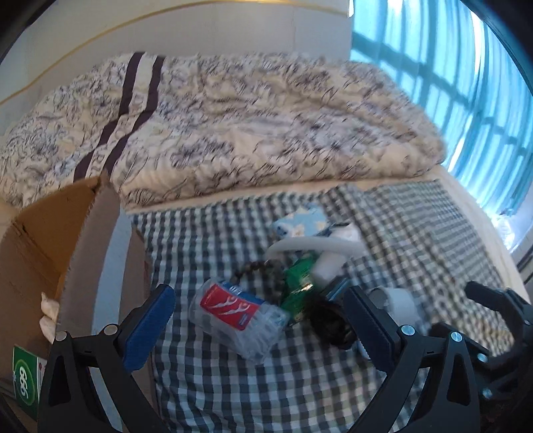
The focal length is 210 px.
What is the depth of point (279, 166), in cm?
35.2
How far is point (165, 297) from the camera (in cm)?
9.7
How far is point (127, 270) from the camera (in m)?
0.17
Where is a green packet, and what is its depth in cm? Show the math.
Position in the image: (298, 286)
Edges: (285, 287), (313, 291)
Apparent span = √((313 - 285)² + (291 - 287)²) = 28 px
Real span ≈ 3.1 cm
Depth = focal length · real span / apparent span = 210 · 3.1 / 28 = 23.2 cm
